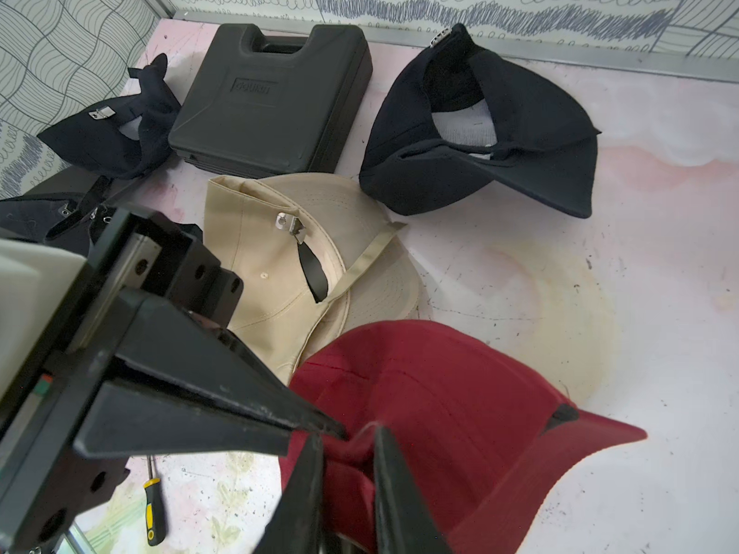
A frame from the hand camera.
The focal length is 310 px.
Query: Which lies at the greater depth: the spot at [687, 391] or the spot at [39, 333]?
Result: The spot at [687, 391] is farther.
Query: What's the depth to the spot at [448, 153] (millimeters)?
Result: Its depth is about 231 mm.
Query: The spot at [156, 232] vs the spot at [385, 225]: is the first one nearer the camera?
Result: yes
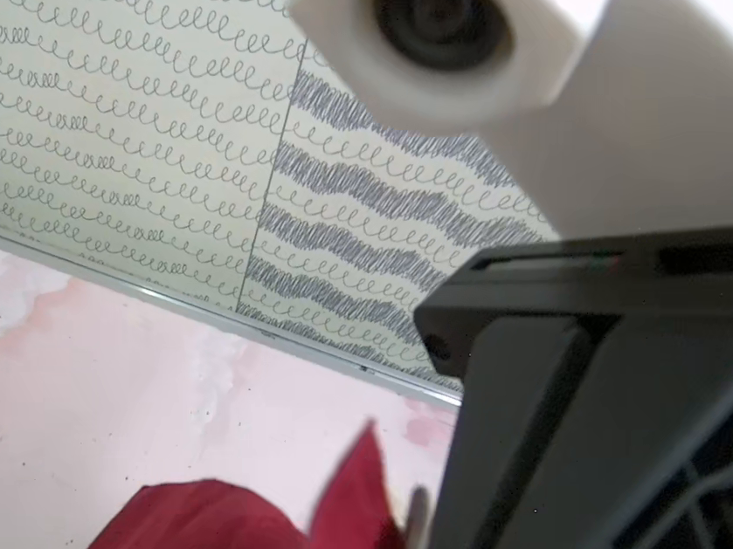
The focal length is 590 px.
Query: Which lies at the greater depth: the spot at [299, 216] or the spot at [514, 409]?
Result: The spot at [299, 216] is farther.
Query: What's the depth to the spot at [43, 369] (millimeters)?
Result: Its depth is about 393 mm.
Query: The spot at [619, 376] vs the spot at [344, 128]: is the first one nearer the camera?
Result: yes
